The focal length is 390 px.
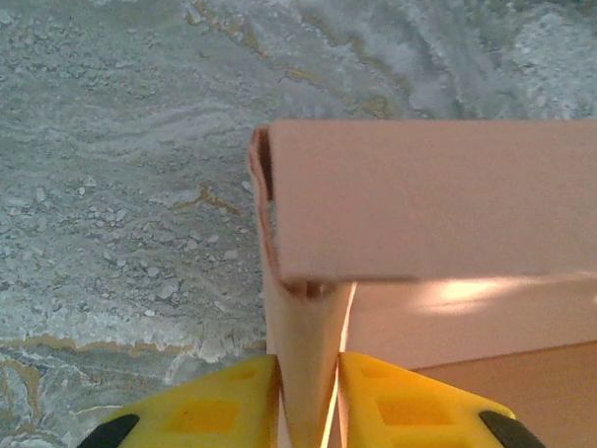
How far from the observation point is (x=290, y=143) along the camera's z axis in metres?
0.057

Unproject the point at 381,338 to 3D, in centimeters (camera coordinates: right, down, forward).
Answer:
(3.0, 4.1, 13.8)

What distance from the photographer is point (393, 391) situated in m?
0.070

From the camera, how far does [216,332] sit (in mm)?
128

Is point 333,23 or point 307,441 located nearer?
point 307,441

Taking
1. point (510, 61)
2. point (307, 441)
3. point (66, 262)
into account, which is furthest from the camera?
point (510, 61)

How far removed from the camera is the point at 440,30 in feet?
0.429

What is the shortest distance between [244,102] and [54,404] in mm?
111

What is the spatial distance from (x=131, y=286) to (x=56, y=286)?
2.1 cm

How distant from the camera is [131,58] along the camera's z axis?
11.2cm

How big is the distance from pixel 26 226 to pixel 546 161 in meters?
0.129

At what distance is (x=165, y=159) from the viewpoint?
0.118 m

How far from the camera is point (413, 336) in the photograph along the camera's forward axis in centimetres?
14.0

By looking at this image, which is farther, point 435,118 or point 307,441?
point 435,118

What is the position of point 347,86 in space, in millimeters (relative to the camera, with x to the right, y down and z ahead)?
(16, -45, 126)

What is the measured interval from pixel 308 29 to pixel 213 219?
6.7 cm

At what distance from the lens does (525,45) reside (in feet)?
0.453

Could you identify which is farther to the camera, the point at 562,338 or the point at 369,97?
the point at 562,338

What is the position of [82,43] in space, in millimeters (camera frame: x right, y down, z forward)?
(-61, -51, 109)

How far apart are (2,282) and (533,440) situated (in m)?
0.134

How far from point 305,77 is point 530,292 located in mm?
112

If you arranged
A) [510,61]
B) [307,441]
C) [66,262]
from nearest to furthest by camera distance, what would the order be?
1. [307,441]
2. [66,262]
3. [510,61]

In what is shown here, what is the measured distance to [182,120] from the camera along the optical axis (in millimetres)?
117
